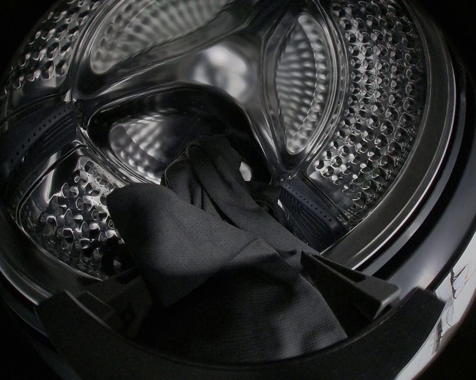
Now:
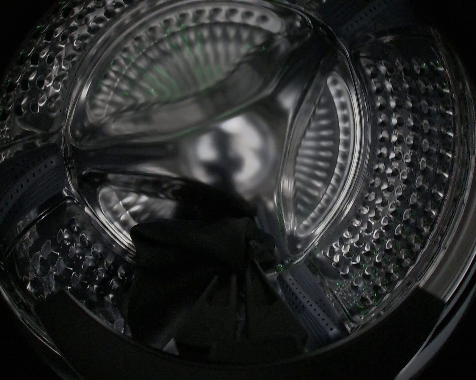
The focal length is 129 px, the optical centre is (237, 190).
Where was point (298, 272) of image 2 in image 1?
[293, 182]
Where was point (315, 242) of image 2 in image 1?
[307, 158]
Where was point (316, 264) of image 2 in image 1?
[309, 177]
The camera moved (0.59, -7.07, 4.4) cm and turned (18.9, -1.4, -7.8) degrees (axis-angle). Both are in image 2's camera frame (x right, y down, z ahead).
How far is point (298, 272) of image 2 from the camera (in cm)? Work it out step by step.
In image 1: (293, 182)
Lens distortion: too large to triangulate
Depth by eye ≈ 21.0 cm
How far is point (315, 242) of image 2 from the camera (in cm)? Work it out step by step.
In image 1: (307, 158)
Lens distortion: too large to triangulate
Depth by eye ≈ 22.6 cm
